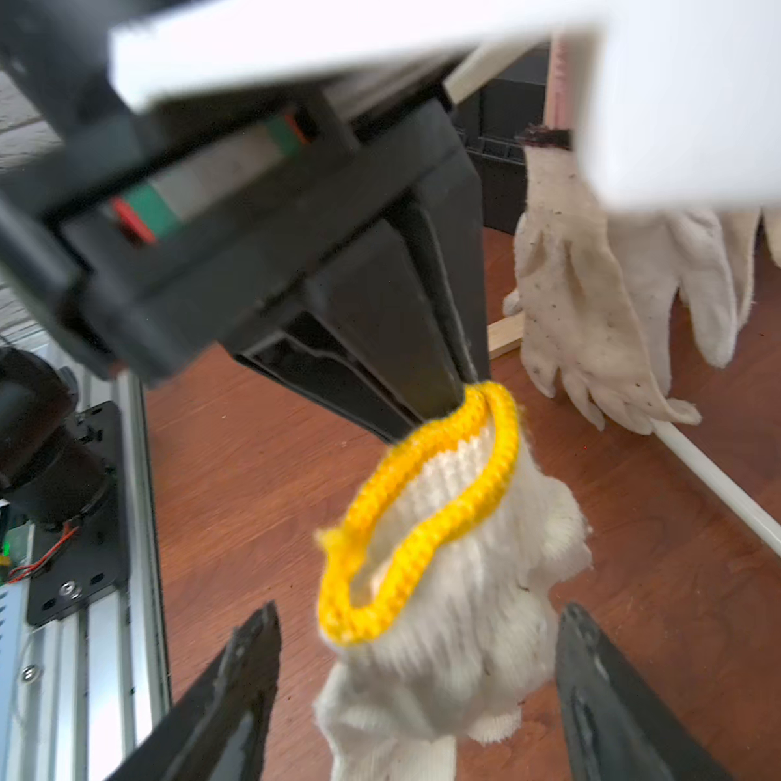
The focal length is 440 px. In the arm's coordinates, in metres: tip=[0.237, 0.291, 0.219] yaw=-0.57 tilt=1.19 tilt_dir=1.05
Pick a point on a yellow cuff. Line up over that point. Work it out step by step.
Yellow cuff: at (426, 539)
Spot straight below the gripper: (422, 632)
Gap right in the picture ≈ 0.004 m
Gap up in the picture ≈ 0.011 m
Picture right, in the arm's axes = (cos(yaw), sin(yaw)) = (cos(-0.57), sin(-0.57)) = (0.842, -0.540)
Picture up, in the arm's axes = (-sin(yaw), cos(yaw)) = (0.540, 0.842)
Move = gap right · picture right + gap up · picture up = 0.004 · (0.842, -0.540) + 0.011 · (0.540, 0.842) = (0.009, 0.007) m
Target = tip + move = (0.237, 0.291) + (0.009, 0.007) = (0.246, 0.298) m
Distance to move = √(0.009² + 0.007²) = 0.011 m
Lined up before the move (within 0.02 m)? 0.011 < 0.02, so yes
